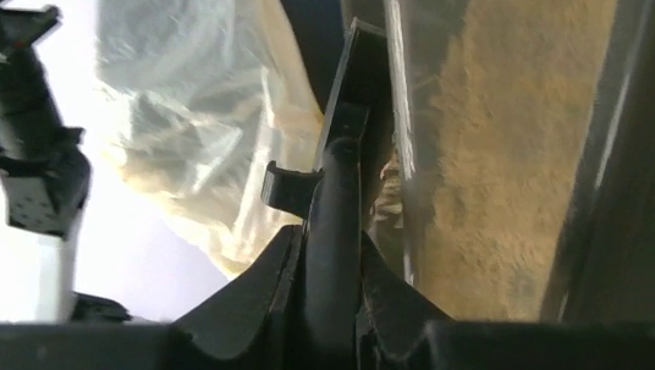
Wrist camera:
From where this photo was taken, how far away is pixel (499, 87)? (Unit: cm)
11.3 cm.
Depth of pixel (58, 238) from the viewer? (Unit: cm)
I'd say 53.6 cm.
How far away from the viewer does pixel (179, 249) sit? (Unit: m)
0.984 m from the camera.
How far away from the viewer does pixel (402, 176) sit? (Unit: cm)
Close to 12.8 cm.
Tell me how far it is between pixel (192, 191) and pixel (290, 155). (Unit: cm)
About 9.7 cm apart.
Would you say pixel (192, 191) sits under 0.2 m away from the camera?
no
